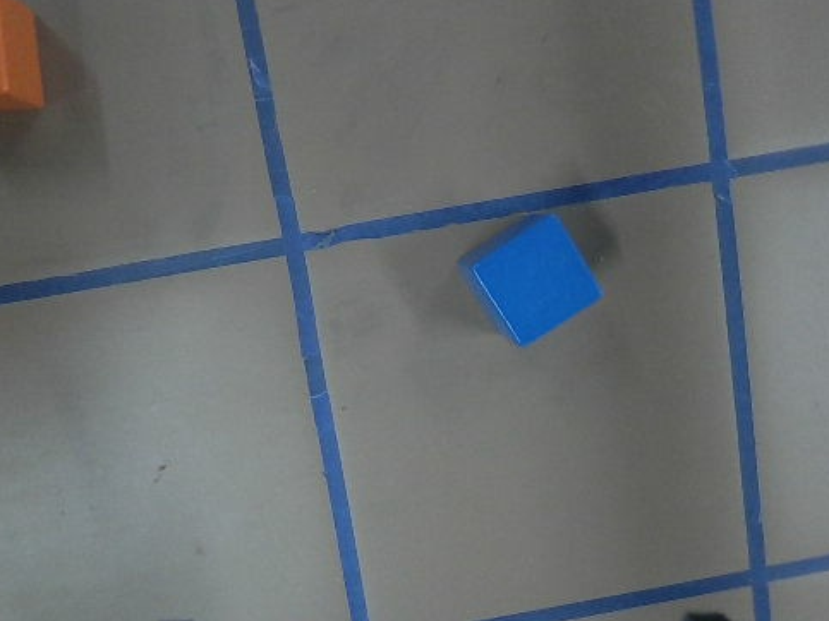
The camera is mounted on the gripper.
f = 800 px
the blue block at column 529, row 275 span across (cm) = 5.2
